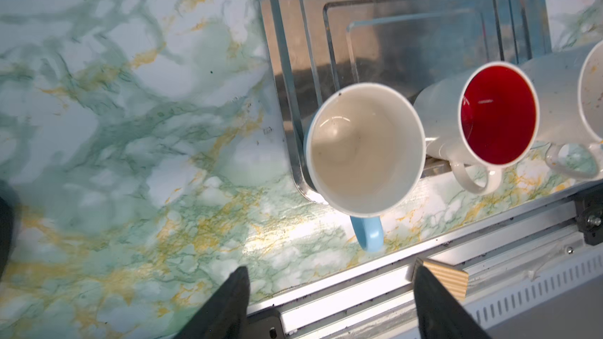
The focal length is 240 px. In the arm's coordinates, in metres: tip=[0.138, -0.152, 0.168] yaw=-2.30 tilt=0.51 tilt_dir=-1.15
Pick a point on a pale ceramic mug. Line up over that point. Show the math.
Pale ceramic mug: pixel (588, 79)
Where the gripper would land: (293, 193)
Offset right in the image ≈ 0.311 m
Offset up in the image ≈ 0.111 m
Image right, in the arm's axes = (cos(yaw), sin(yaw)) = (cos(-2.30), sin(-2.30)) = (-0.666, -0.746)
Image up, in the arm's axes = (-sin(yaw), cos(yaw)) = (0.746, -0.666)
Move = offset right × image right + offset up × image up = 0.311 × (-0.666, -0.746) + 0.111 × (0.746, -0.666) = (-0.124, -0.306) m
Goal = tip + move = (0.138, -0.152) + (-0.124, -0.306) = (0.014, -0.458) m
Distance to move = √((-0.124)² + (-0.306)²) = 0.330 m
Lined up before the move (within 0.02 m)? 0.330 ≥ 0.02, so no
